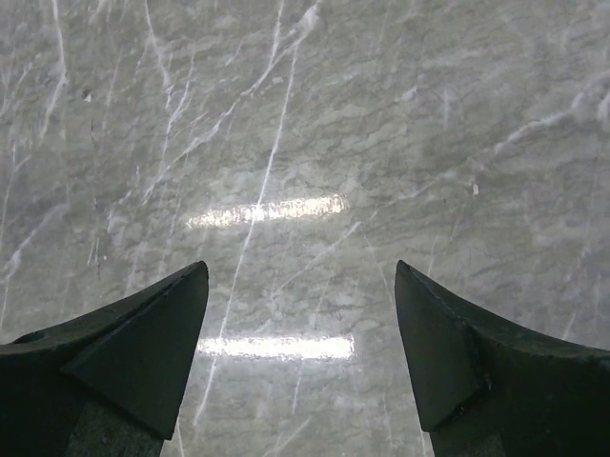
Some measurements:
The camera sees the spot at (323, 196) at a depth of 11 inches.
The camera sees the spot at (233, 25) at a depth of 13 inches.
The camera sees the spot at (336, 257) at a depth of 11 inches.
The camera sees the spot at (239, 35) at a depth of 12 inches.
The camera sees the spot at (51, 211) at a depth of 15 inches.
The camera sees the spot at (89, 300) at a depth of 14 inches.
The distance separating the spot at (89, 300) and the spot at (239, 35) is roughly 11 inches.
